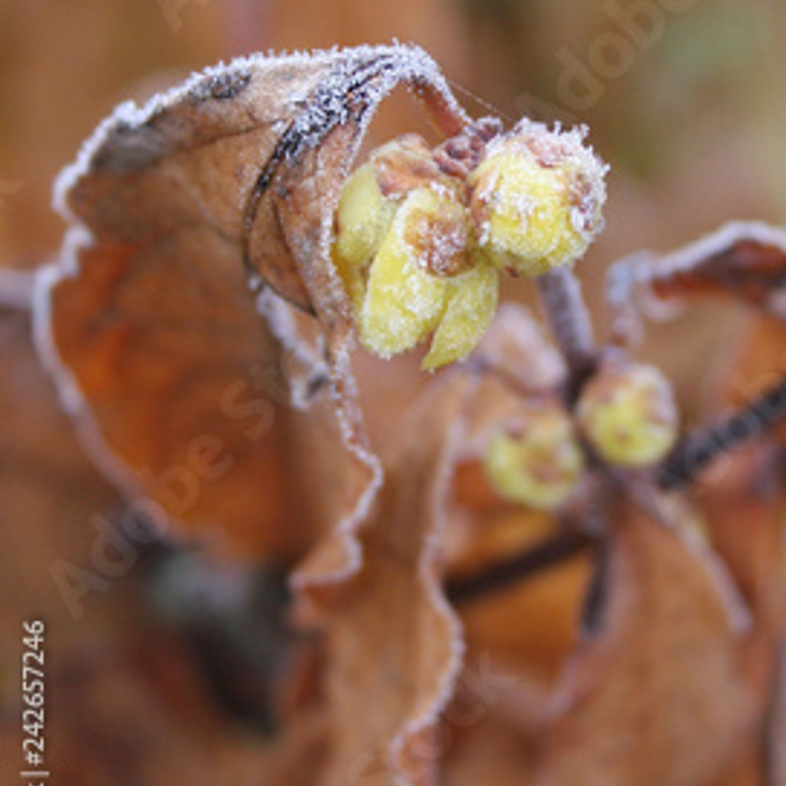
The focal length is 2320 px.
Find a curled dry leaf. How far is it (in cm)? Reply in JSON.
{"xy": [218, 284], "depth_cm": 16.4}
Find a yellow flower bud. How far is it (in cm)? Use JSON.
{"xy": [400, 290], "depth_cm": 13.8}
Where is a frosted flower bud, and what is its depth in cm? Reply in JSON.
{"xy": [536, 200], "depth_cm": 13.7}
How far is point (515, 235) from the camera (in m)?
0.14
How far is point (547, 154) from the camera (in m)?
0.14
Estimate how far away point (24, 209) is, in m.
0.24
